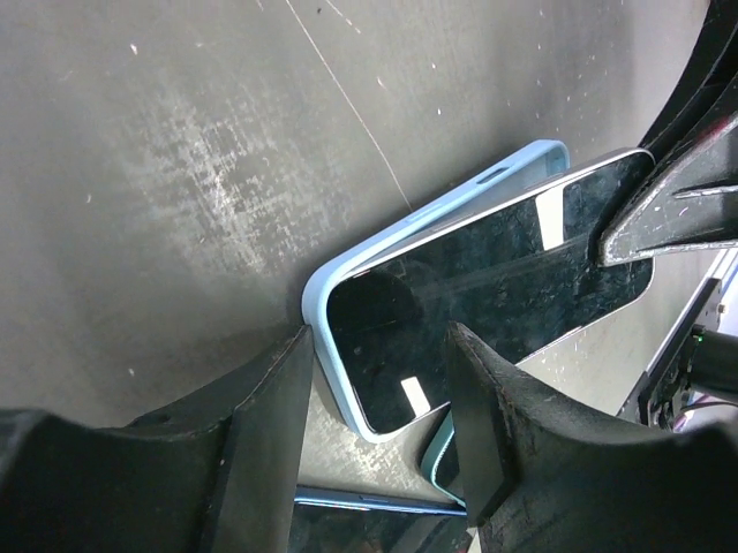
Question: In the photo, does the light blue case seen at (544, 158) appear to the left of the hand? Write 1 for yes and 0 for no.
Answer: 0

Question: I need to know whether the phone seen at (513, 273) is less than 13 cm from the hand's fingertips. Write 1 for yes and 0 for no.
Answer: 1

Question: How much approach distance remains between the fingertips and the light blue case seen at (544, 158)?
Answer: 95 mm

